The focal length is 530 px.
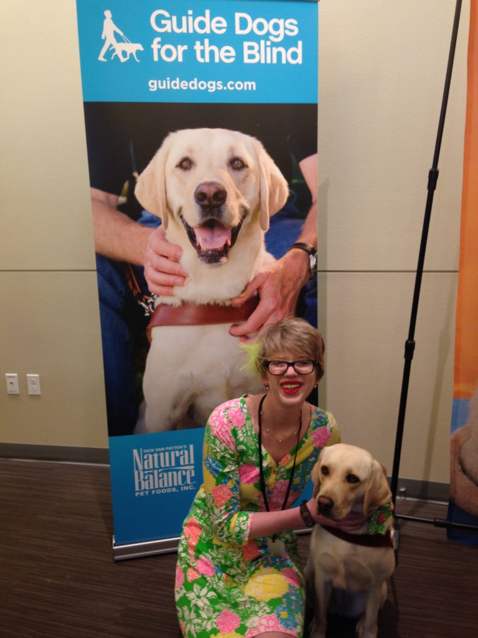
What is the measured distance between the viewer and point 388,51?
2354 millimetres

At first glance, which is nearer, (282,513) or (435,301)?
(282,513)

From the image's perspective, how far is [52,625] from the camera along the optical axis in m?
1.86

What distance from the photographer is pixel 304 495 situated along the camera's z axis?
7.77 feet

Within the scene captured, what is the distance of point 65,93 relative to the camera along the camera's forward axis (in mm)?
2639

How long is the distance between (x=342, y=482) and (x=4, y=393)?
7.69 ft

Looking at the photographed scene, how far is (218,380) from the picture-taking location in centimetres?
225

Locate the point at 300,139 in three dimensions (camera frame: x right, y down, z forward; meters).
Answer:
(0.25, -0.73, 2.15)

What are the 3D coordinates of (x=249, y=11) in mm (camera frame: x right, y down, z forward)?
(39, -1154, 1996)

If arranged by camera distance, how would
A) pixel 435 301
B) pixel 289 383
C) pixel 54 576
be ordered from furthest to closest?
1. pixel 435 301
2. pixel 54 576
3. pixel 289 383

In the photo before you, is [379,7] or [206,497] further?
[379,7]

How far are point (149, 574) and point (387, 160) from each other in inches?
81.4

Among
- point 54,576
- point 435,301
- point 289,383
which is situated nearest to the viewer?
point 289,383

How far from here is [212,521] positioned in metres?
1.57

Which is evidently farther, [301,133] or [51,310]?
[51,310]

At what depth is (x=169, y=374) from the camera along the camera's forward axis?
87.8 inches

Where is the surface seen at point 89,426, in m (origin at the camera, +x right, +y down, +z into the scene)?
(-0.85, 0.61, 3.02)

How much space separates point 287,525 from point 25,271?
2104 millimetres

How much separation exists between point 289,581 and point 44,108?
2.42 m

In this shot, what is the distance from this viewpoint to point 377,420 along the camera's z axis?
2682 mm

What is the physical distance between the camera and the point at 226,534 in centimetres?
152

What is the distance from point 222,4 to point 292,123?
1.63ft

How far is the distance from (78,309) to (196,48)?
1.49 meters
